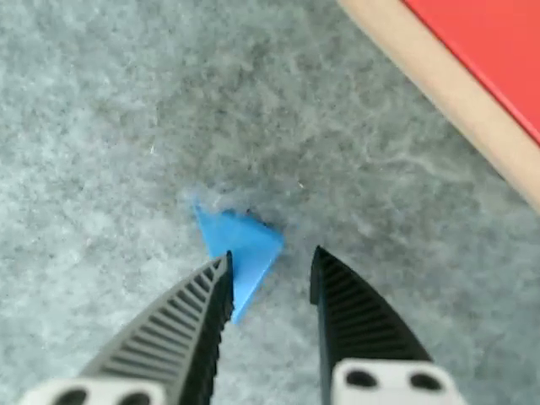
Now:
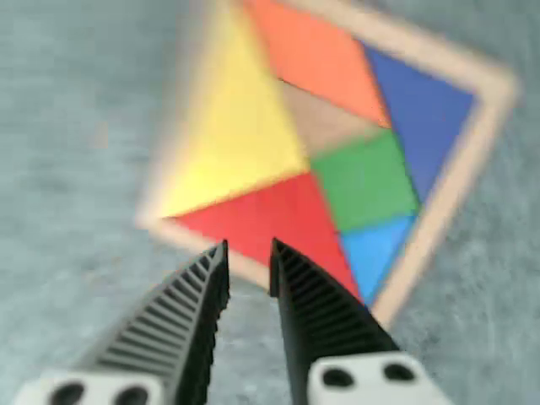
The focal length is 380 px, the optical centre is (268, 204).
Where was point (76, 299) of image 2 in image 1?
[166, 82]
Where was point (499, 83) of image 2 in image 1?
out of view
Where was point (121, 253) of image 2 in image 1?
[269, 32]
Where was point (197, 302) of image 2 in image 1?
on the gripper
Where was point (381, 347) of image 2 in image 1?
on the gripper
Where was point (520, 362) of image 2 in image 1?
out of view
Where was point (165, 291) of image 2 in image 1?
on the gripper
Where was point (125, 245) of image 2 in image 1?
[280, 21]
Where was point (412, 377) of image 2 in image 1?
on the gripper
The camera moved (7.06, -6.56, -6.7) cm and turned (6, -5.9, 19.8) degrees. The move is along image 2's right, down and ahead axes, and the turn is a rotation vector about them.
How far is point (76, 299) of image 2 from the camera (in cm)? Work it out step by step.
In image 1: (166, 82)
Lens distortion: small
Corrected for the turn = (166, 82) rotated by (-6, 5.9, -19.8) degrees = (181, 159)
Parallax in y = 159 − 299 = -140 px
Pixels from centre = 159 − 204 = -45 px
Depth = (focal length × move down − pixels from centre × move ahead) ÷ parallax = (380 × (-6.56) − (-45) × (-6.7)) ÷ (-140) = (-2492.8 − 301.5) ÷ (-140) = -2794.3 ÷ (-140) = 20.0 cm
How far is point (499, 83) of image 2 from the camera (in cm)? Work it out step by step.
In image 1: out of view, so can't triangulate
Depth by eye ≈ 14.9 cm
